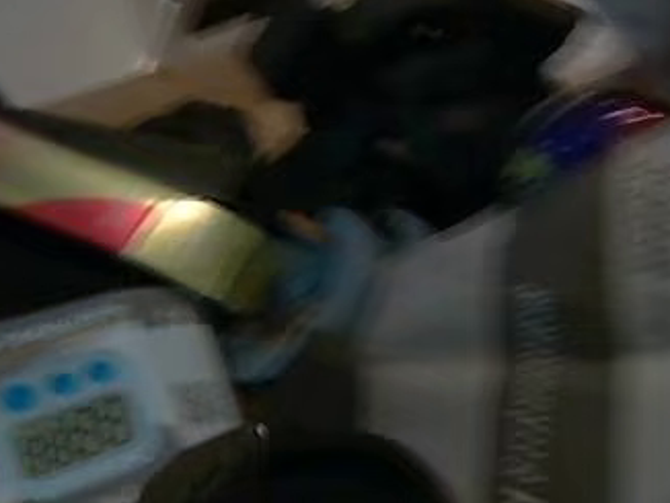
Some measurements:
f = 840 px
| less depth (the surface at (391, 274) vs the surface at (379, 202)) | The surface at (391, 274). |
| the surface at (109, 189)/the surface at (33, 446) farther from lens | The surface at (109, 189). |
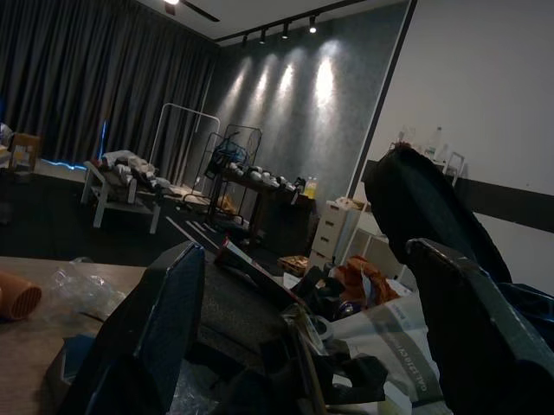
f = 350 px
| less depth (the surface at (214, 402) vs the surface at (91, 303)) | The surface at (214, 402). |
| the surface at (441, 266)/the surface at (116, 266) farther from lens | The surface at (116, 266). |
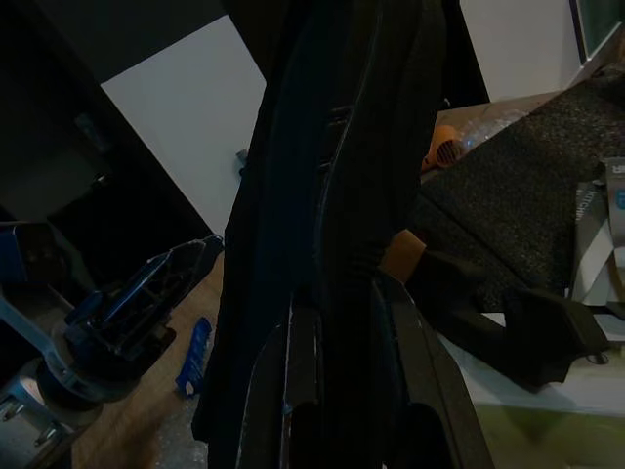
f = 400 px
| less depth (the surface at (573, 335) vs the surface at (500, 405)) | The surface at (573, 335). |
| the surface at (372, 241)/the surface at (162, 373) farther from lens | The surface at (162, 373). |
